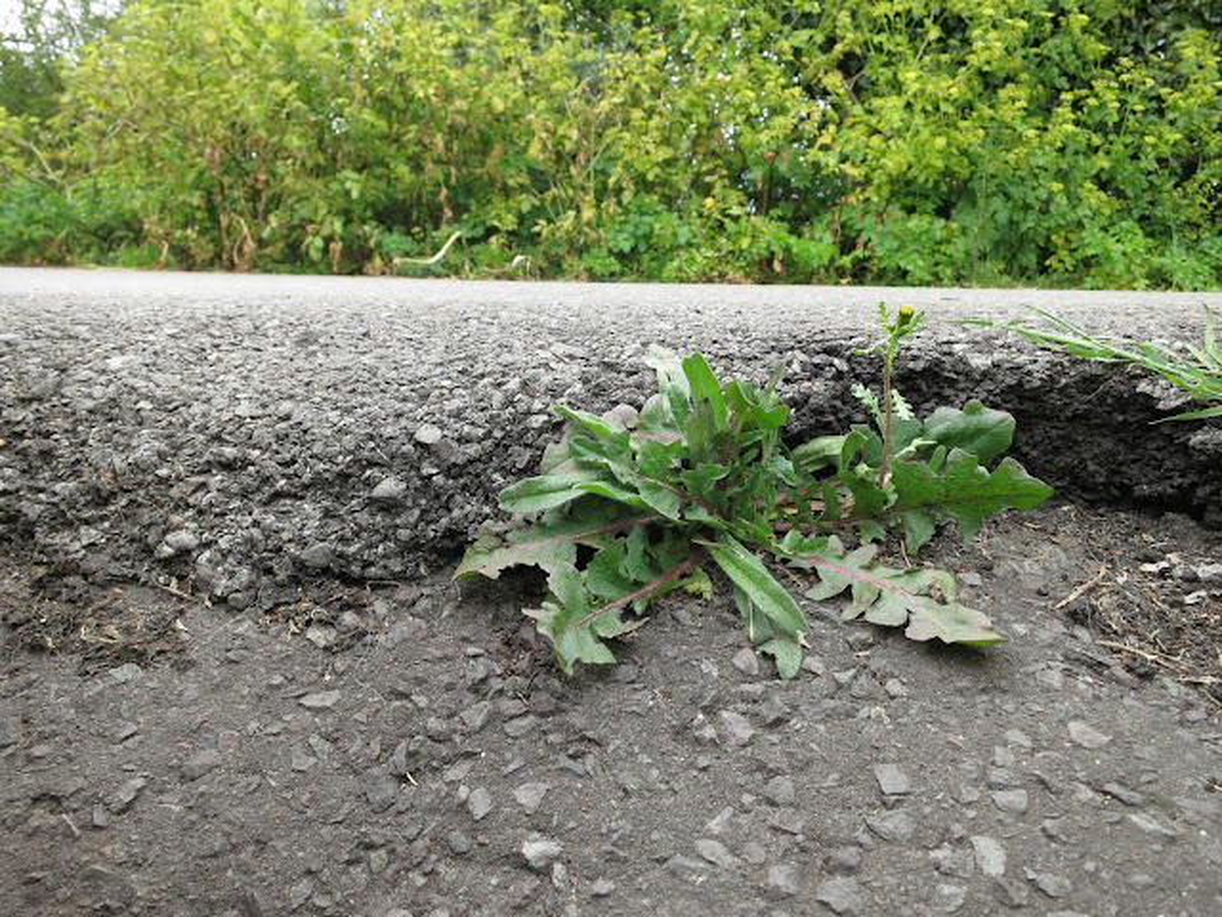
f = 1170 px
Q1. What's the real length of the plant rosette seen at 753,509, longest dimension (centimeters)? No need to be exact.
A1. Roughly 22cm at its longest.

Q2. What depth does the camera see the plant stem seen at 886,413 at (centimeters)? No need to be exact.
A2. It's roughly 46cm from the lens.

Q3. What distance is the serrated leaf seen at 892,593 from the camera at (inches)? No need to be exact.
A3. 17in or so.

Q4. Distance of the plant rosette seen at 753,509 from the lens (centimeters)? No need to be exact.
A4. Depth: 46cm.

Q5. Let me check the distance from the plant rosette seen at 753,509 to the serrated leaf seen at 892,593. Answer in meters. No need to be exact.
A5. Roughly 0.06m in a straight line.

